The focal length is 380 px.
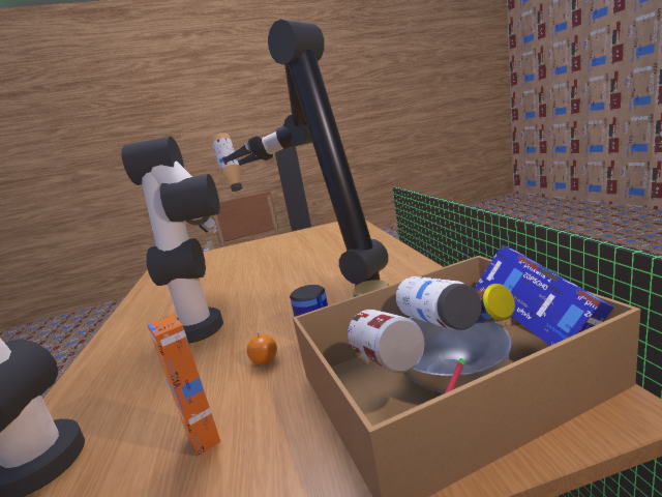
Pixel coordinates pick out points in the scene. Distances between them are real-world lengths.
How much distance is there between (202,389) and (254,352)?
0.611ft

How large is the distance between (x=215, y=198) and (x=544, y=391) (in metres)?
0.735

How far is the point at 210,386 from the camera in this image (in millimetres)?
707

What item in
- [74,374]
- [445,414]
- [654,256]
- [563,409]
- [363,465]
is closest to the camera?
[445,414]

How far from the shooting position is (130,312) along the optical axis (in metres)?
1.150

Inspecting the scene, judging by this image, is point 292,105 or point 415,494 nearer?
point 415,494

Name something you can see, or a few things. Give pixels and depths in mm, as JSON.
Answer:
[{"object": "jar", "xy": [440, 301], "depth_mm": 520}, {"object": "box", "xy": [184, 382], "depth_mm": 521}, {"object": "bottle", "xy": [231, 166], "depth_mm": 992}]

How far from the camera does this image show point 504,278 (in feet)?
2.032

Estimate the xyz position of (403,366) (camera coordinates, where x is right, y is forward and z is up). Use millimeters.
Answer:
(96, 498, -155)

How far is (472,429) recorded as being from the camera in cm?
43.0

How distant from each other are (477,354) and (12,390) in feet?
2.267

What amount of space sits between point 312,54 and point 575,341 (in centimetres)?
65.6

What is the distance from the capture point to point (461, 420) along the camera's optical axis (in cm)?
42.1

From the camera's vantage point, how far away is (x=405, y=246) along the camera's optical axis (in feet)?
4.176

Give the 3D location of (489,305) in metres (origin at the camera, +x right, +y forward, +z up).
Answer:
(0.223, 0.529, -0.081)

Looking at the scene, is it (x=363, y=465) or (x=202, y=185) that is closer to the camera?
(x=363, y=465)

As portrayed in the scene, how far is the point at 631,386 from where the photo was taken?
527 millimetres

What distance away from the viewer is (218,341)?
34.35 inches
